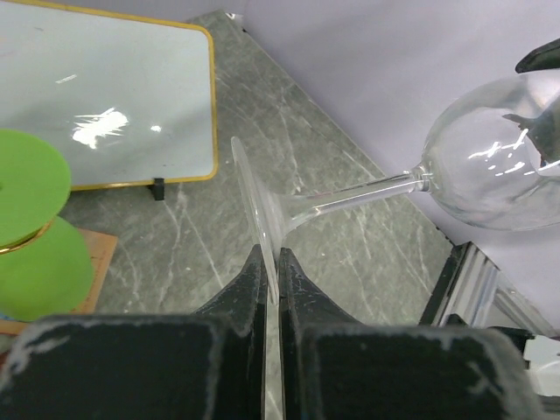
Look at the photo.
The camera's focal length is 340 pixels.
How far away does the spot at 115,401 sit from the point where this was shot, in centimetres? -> 2.9
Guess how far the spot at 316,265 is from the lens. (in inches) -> 22.0
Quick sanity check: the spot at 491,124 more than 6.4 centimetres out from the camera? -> yes
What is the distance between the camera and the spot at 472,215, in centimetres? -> 14.7
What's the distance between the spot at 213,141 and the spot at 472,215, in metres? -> 0.415
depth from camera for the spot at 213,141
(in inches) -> 19.9
